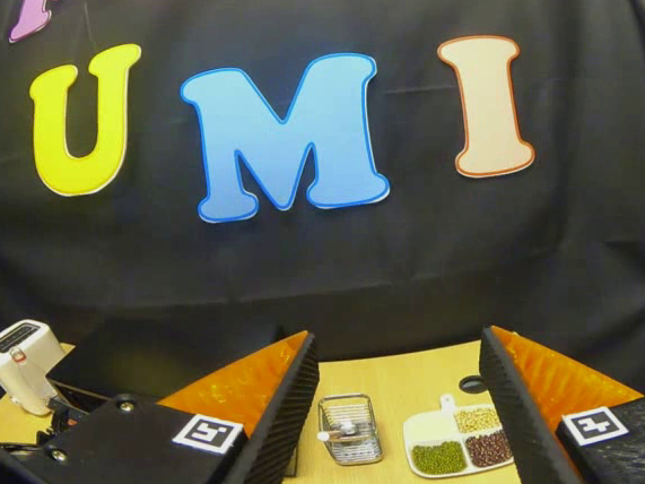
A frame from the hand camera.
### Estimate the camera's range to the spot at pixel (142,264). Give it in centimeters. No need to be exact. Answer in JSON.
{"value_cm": 67}

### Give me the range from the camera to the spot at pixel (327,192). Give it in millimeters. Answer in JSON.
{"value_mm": 631}

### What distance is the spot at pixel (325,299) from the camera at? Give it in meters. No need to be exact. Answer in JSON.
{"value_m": 0.68}

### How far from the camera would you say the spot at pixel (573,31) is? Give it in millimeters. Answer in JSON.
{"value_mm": 480}

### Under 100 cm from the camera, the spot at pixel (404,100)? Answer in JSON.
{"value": true}

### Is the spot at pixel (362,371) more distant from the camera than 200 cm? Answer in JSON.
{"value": false}

